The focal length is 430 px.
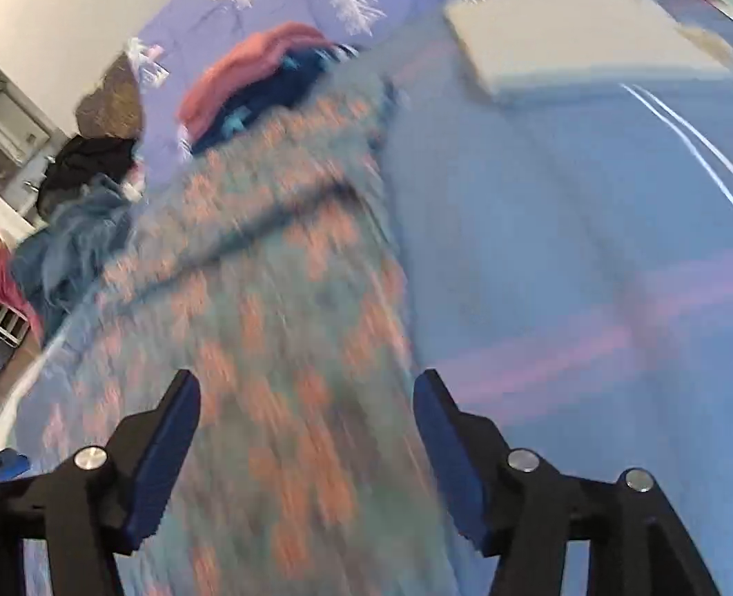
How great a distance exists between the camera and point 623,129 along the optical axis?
0.203 meters

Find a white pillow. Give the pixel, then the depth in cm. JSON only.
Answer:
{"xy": [587, 36], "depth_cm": 27.1}

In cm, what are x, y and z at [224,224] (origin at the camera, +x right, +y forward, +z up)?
(-13.9, 39.9, 7.2)

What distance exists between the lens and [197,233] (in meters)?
0.434

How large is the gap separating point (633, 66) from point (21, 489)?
378 mm

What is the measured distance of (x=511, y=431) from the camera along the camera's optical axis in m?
0.152

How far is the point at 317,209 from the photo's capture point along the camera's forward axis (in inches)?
12.70

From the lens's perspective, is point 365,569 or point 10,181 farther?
point 10,181

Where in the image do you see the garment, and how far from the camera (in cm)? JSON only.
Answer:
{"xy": [270, 382], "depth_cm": 24.1}

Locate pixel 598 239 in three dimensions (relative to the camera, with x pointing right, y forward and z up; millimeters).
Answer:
(112, 179, 25)

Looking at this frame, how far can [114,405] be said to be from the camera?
1.085ft

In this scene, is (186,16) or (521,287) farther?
(186,16)

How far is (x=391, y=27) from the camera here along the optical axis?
730 millimetres

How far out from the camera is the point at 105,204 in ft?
3.470

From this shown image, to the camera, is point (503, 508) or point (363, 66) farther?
point (363, 66)

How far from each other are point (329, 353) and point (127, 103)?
5.052ft

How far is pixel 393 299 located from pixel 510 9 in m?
0.367

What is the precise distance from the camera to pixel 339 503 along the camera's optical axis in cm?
16.9

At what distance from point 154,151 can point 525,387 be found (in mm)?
1338
